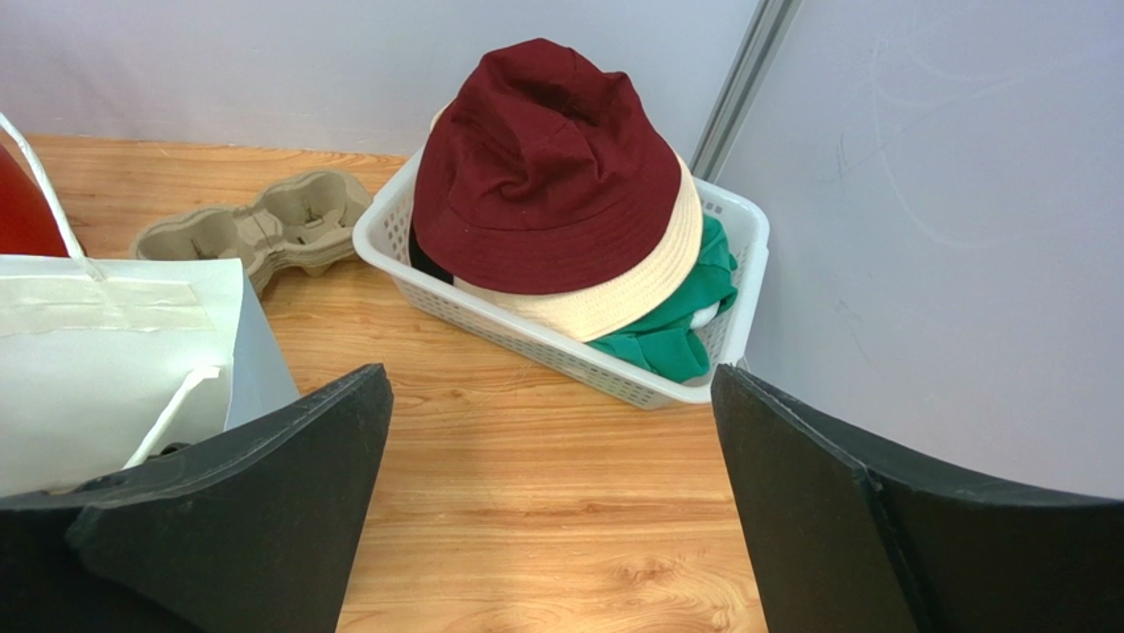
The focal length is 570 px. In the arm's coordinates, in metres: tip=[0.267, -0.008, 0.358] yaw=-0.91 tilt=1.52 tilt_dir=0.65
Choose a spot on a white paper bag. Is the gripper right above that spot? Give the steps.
White paper bag: at (123, 330)
Going straight down, the gripper lands at: (485, 612)
Offset right in the picture: about -0.201 m
Offset up in the picture: about 0.089 m
Picture right, in the arm's axes = (cos(yaw), sin(yaw)) = (cos(-0.91), sin(-0.91)) = (0.614, -0.790)
Picture up, in the arm's axes = (-sin(yaw), cos(yaw)) = (0.790, 0.614)
Move = offset right * picture right + offset up * picture up = -0.201 * (0.614, -0.790) + 0.089 * (0.790, 0.614) = (-0.053, 0.213) m
Goal = tip + move = (0.267, -0.008) + (-0.053, 0.213) = (0.214, 0.205) m
Length of the move = sqrt((-0.053)^2 + 0.213^2) = 0.219 m
Lined up (within 0.02 m)? 0.219 >= 0.02, so no
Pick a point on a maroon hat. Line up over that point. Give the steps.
Maroon hat: at (548, 170)
Going straight down, the gripper lands at: (485, 612)
Offset right in the picture: about 0.017 m
Offset up in the picture: about 0.258 m
Picture right, in the arm's axes = (cos(yaw), sin(yaw)) = (cos(-0.91), sin(-0.91)) = (0.614, -0.790)
Picture up, in the arm's axes = (-sin(yaw), cos(yaw)) = (0.790, 0.614)
Move = offset right * picture right + offset up * picture up = 0.017 * (0.614, -0.790) + 0.258 * (0.790, 0.614) = (0.214, 0.145) m
Goal = tip + move = (0.267, -0.008) + (0.214, 0.145) = (0.481, 0.137) m
Length of the move = sqrt(0.214^2 + 0.145^2) = 0.258 m
Lined up before the move (within 0.02 m)? 0.258 >= 0.02, so no
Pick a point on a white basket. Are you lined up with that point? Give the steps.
White basket: at (614, 376)
Going straight down, the gripper lands at: (485, 612)
Offset right in the picture: about 0.094 m
Offset up in the picture: about 0.175 m
Picture right, in the arm's axes = (cos(yaw), sin(yaw)) = (cos(-0.91), sin(-0.91)) = (0.614, -0.790)
Picture up, in the arm's axes = (-sin(yaw), cos(yaw)) = (0.790, 0.614)
Move = offset right * picture right + offset up * picture up = 0.094 * (0.614, -0.790) + 0.175 * (0.790, 0.614) = (0.196, 0.033) m
Goal = tip + move = (0.267, -0.008) + (0.196, 0.033) = (0.463, 0.025) m
Length of the move = sqrt(0.196^2 + 0.033^2) = 0.199 m
Lined up (within 0.02 m)? 0.199 >= 0.02, so no
